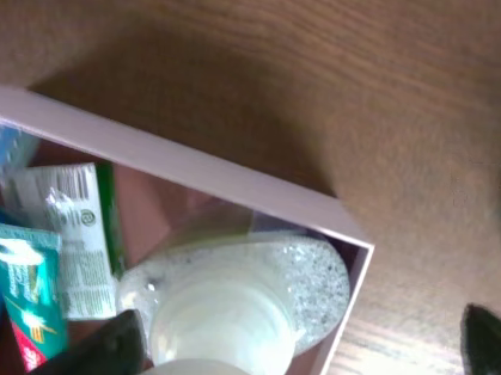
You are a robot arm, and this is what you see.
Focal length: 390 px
Can you tell me the distance from the gripper's fingers to the toothpaste tube at pixel (24, 249) in m? Leave out the unit. -> 0.141
Forward gap along the tool axis between gripper tips and the blue toothbrush at pixel (0, 148) in m? Leave out the unit. -> 0.095
How should I move, left or right, to get my gripper in line with the blue toothbrush at pixel (0, 148)? -> left
Relative to the claw's center line in the wrist camera, how far up or down is the blue toothbrush at pixel (0, 148) in m? -> up by 0.015
